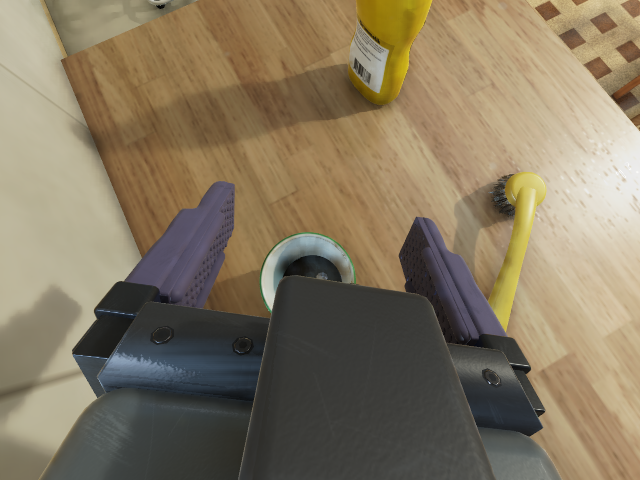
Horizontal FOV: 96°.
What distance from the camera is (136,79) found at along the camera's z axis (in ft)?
1.283

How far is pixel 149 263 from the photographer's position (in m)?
0.092

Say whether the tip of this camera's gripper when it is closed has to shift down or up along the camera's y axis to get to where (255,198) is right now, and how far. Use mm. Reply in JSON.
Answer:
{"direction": "up", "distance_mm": 41}

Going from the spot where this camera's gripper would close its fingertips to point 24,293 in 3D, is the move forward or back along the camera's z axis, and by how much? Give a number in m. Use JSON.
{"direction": "forward", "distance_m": 0.025}

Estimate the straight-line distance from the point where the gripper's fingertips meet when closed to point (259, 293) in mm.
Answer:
199

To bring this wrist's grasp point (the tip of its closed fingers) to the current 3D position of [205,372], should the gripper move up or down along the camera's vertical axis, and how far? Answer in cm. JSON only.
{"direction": "down", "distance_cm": 3.7}

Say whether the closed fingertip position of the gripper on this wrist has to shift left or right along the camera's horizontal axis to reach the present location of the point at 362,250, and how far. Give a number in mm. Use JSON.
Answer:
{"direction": "right", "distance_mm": 48}

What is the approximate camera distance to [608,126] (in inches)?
14.45

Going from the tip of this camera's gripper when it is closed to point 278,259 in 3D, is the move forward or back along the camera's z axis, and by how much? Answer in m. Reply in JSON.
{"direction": "forward", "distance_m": 0.112}

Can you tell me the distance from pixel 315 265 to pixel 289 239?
91mm

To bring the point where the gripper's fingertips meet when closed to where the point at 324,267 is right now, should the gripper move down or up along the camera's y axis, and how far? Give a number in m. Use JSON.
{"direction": "down", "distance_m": 0.041}

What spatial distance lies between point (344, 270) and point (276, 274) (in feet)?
0.223

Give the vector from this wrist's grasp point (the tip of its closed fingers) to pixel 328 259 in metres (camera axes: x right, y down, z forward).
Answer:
(0.008, 0.032, 0.168)

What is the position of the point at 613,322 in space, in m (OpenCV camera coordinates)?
(0.322, 0.091, 0.318)

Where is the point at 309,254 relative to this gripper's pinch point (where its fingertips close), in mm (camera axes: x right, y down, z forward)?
(-13, 26, 168)

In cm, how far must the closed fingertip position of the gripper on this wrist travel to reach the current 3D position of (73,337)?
19.4

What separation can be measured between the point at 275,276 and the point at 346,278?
2.75 inches

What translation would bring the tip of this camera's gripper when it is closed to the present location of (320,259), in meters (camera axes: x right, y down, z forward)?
(-0.001, 0.032, 0.172)

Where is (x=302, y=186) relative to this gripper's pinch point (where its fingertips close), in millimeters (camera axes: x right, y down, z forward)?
(-23, -56, 198)

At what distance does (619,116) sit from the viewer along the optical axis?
370mm
